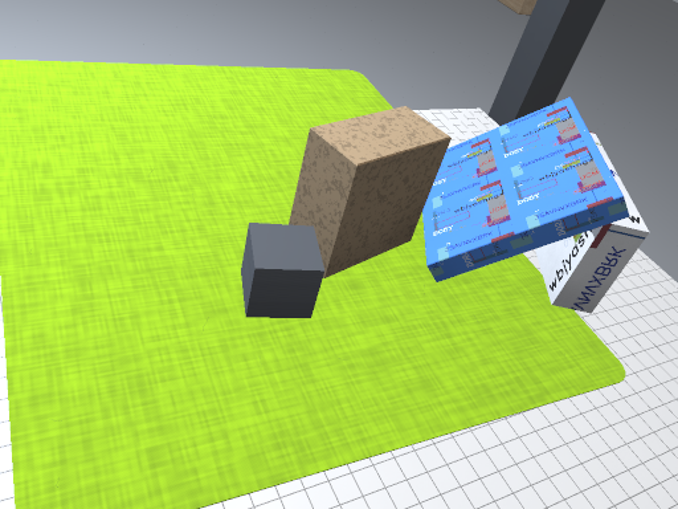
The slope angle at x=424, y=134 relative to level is 0°.
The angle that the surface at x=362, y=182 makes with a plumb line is 0°.
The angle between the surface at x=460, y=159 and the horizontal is 42°.
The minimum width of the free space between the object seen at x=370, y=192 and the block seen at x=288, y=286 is 1.0 cm.
